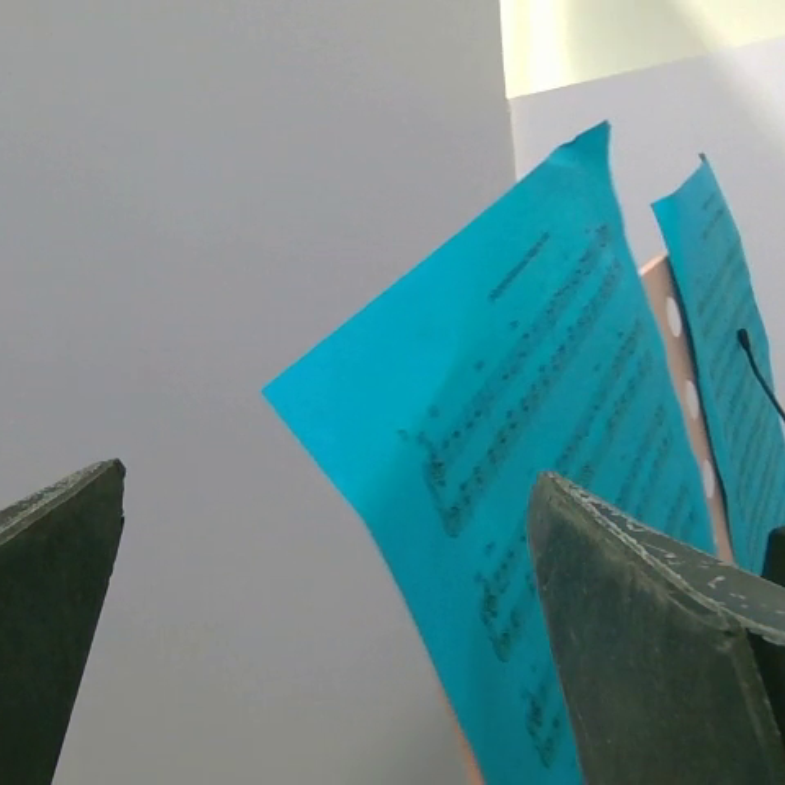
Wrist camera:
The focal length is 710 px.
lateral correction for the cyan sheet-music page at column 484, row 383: right by 45 millimetres
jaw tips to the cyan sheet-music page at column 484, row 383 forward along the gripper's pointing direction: 54 millimetres
